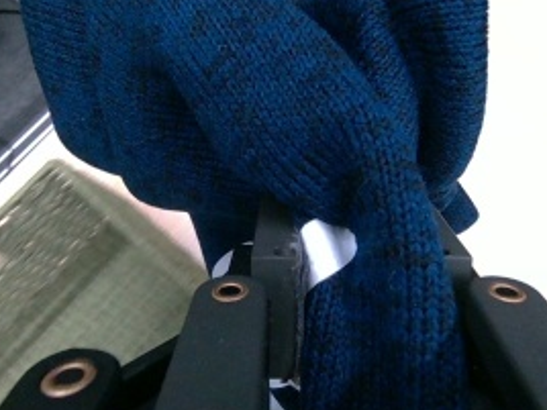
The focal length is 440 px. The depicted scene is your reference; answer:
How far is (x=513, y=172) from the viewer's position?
0.41m

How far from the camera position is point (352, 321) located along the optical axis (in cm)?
7.7

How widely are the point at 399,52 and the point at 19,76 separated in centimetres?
177.1

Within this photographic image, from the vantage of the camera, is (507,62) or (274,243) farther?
(507,62)

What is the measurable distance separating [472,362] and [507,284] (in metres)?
0.01

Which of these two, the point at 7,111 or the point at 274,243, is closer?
the point at 274,243

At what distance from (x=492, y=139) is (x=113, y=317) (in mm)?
401

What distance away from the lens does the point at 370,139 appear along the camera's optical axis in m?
0.08

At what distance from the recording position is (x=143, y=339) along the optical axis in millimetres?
410

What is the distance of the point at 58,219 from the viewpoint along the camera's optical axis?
1.287 feet

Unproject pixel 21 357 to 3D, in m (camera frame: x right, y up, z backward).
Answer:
(-0.230, -0.140, -0.423)

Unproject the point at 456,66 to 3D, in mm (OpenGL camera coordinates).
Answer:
(37, 28, -87)

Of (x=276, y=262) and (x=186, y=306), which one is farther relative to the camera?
(x=186, y=306)

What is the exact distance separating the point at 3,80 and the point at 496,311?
183.8 cm

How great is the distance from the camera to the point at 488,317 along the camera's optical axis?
0.06m

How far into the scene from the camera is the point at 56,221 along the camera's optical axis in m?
0.39

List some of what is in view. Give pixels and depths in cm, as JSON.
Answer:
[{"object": "blue knit", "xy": [380, 286], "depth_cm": 7.2}]

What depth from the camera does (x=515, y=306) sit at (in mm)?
65
